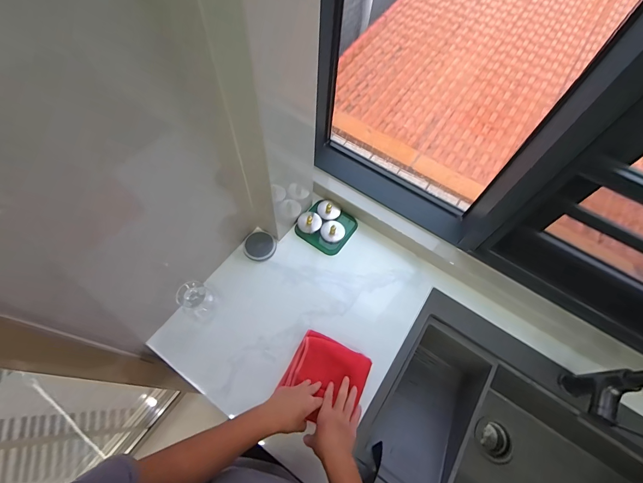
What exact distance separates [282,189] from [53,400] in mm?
1488

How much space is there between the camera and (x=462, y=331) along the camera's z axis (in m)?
0.795

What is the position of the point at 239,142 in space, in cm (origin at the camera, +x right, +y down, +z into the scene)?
(-16.8, -20.2, 62.2)

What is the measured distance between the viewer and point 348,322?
769 mm

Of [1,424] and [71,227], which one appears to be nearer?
[71,227]

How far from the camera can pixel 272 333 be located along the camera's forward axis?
742mm

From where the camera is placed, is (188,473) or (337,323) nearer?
(188,473)

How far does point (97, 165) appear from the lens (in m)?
0.460

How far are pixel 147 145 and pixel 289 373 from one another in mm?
539

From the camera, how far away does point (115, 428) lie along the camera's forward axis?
129.5cm

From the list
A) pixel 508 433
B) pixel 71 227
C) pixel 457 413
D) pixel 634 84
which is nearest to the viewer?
pixel 634 84

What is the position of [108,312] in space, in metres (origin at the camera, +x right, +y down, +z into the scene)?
(-0.422, 0.140, 0.601)

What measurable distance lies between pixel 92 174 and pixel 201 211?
25.6 centimetres

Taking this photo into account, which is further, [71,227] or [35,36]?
[71,227]

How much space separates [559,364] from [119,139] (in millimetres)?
1043

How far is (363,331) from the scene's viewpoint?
2.504 feet

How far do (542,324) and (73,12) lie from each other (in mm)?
1035

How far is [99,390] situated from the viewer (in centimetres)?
144.7

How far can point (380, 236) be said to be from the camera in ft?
2.974

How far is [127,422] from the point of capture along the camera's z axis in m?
1.316

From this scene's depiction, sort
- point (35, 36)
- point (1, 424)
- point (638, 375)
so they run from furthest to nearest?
point (1, 424) > point (638, 375) > point (35, 36)

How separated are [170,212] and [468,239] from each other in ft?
2.315

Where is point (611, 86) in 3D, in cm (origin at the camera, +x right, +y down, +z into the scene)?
(38.9, -20.8, 40.8)
